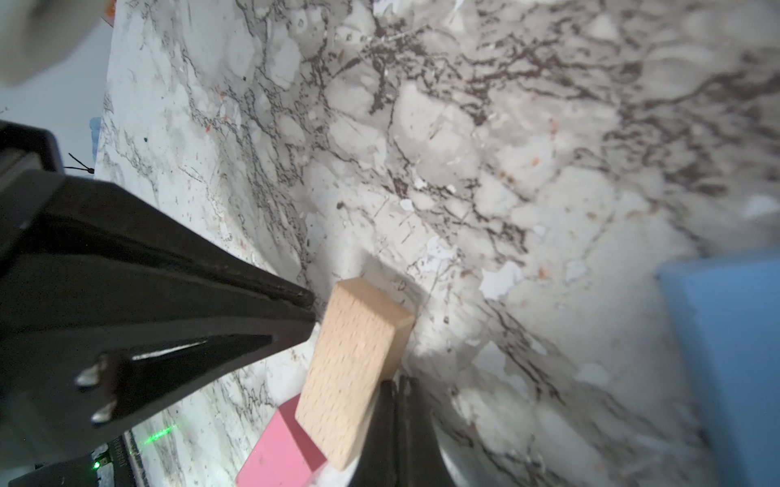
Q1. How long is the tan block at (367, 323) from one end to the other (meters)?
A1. 0.059 m

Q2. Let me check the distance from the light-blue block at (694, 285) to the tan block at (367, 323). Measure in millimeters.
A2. 78 mm

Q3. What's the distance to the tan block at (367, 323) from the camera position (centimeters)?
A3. 9.0 cm

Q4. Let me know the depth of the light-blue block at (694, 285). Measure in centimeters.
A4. 5.1 cm

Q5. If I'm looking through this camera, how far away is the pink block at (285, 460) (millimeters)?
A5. 116 mm

